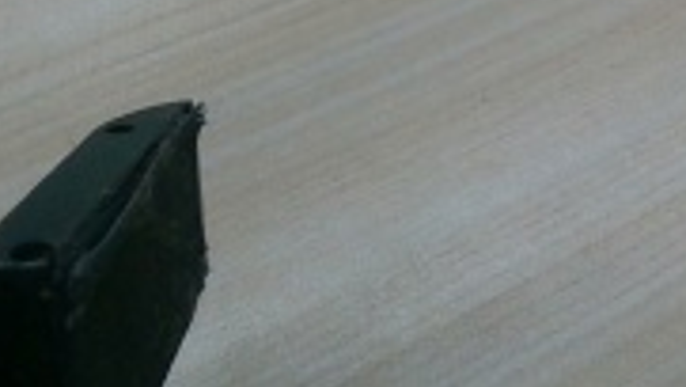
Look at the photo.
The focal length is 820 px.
Q: checking depth order, point (464, 157) or point (104, 237) nearer the camera?
A: Point (104, 237)
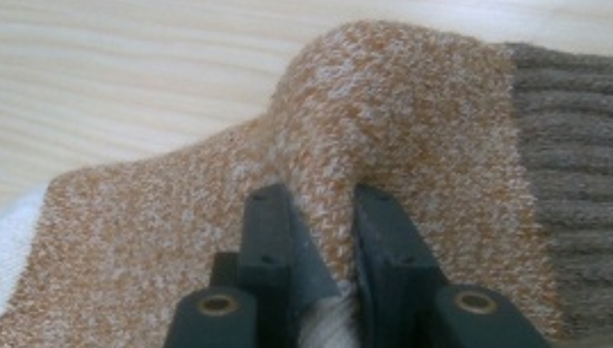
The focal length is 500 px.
Q: checking depth order, point (135, 321) or point (108, 1) nearer the camera?
A: Point (135, 321)
